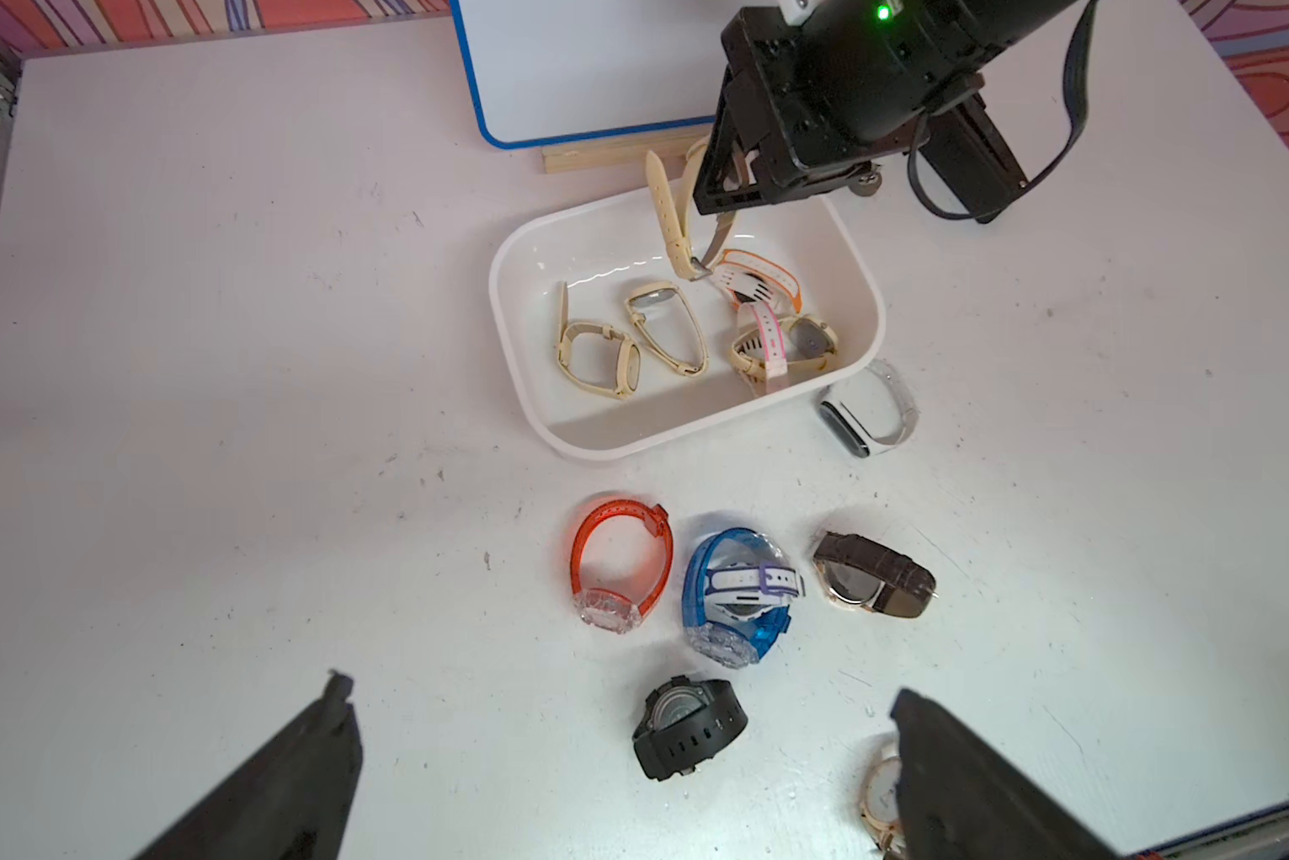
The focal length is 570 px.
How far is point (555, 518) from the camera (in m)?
0.374
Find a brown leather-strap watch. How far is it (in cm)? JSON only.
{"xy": [870, 585], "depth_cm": 35.2}
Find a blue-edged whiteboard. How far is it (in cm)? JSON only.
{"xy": [576, 21], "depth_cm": 37.0}
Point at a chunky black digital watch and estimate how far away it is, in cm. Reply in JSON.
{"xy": [685, 724], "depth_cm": 28.6}
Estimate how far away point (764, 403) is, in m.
0.377
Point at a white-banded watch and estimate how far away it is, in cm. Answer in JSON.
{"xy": [870, 410], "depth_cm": 41.2}
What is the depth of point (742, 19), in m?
0.236
